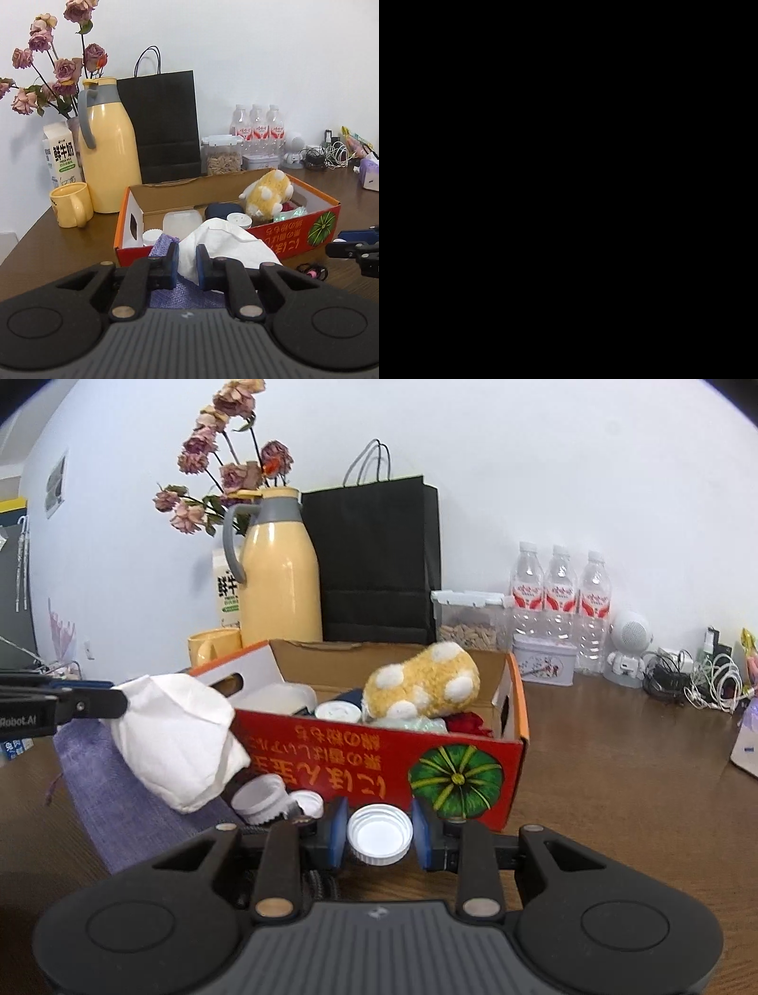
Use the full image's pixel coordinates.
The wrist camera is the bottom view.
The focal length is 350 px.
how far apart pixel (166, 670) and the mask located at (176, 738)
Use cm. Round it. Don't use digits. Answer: one hundred five centimetres
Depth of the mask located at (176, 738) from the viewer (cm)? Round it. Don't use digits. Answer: nineteen centimetres
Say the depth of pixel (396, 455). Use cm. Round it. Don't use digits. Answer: fifty-five centimetres
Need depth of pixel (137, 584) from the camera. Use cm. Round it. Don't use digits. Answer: ninety-five centimetres
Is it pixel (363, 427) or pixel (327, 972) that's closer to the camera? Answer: pixel (327, 972)
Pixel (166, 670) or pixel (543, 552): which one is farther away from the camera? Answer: pixel (166, 670)
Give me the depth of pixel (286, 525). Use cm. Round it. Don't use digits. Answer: forty-seven centimetres
